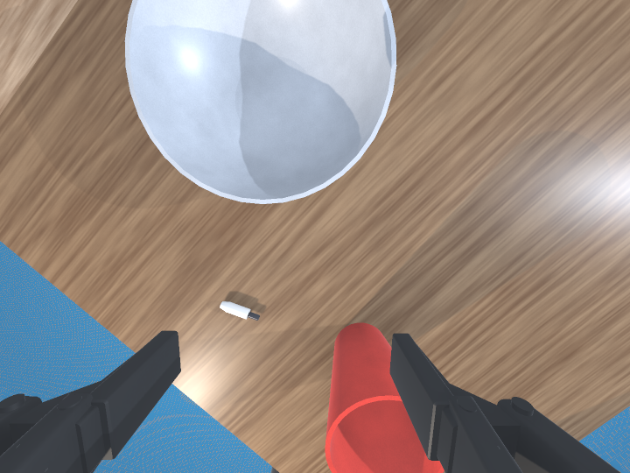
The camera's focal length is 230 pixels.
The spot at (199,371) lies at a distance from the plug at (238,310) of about 89 millimeters.
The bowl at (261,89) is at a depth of 198 millimeters.
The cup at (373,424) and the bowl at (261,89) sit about 289 millimeters from each other.
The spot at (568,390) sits 238 millimeters from the camera.
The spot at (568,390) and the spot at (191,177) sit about 403 millimeters from each other.
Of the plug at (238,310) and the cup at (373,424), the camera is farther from the plug.
